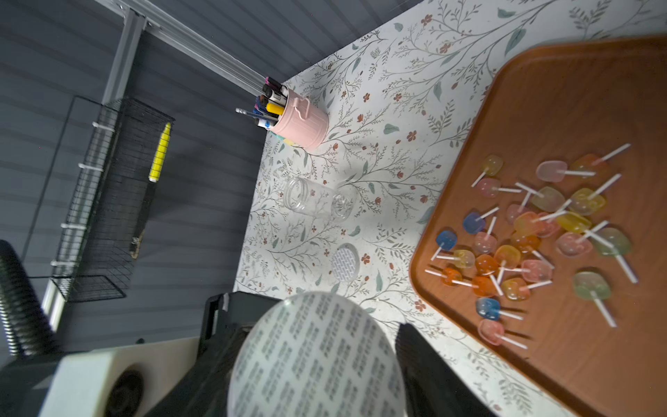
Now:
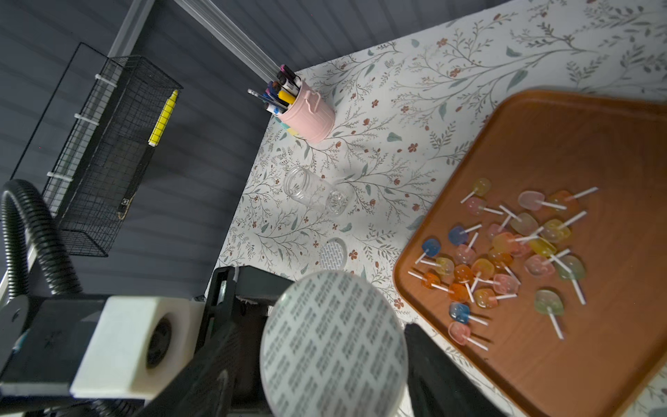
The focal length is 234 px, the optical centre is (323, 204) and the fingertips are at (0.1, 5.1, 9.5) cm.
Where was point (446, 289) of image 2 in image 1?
[469, 284]
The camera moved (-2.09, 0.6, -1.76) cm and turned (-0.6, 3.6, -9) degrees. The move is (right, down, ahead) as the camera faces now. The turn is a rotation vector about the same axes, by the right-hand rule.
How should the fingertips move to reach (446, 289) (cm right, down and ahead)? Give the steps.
Match in image 1: (469, 284)
Lens distortion: small
Corrected for the turn = (469, 284) rotated by (0.6, -3.6, 9) degrees = (436, 298)
Disparity in x = 436 - 446 = -10 px
Pixels from centre = 436 - 323 = 113 px
Depth = (focal length * move right - pixels from centre * move ahead) / disparity = (234 * (-2.09) - 113 * (-1.76)) / (-10) = (-489.06 - (-198.88)) / (-10) = -290.18 / (-10) = 29.0 cm
Right of the camera ~ 15.4 cm
Down from the camera ~ 9.8 cm
Offset = (right, down, depth) - fingertips = (15.4, 9.8, 29.0) - (0.1, 5.1, 9.5) = (15.3, 4.7, 19.5) cm
Would the fingertips close on that exact spot? no
